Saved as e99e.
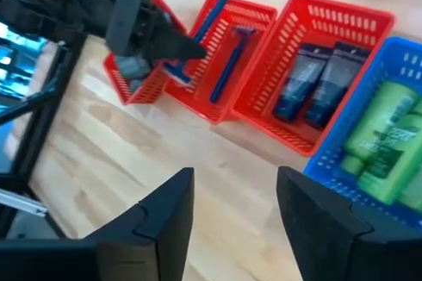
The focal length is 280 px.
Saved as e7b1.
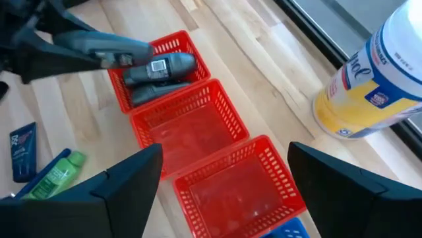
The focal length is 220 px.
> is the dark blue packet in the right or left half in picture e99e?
Right.
